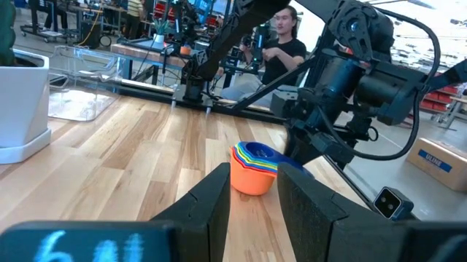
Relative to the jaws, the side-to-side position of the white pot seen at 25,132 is 12.2 inches left.
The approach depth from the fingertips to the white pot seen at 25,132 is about 8.5 inches.
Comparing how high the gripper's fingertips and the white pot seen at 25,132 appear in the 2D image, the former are lower.
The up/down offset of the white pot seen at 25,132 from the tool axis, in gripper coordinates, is 2.2 inches down.
